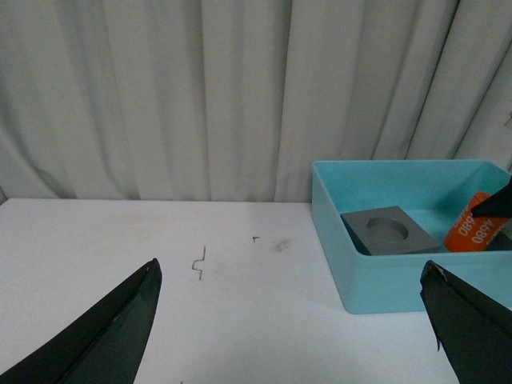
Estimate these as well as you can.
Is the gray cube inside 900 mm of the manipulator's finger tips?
yep
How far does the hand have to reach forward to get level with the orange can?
Close to 258 mm.
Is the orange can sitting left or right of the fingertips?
Hmm, right.
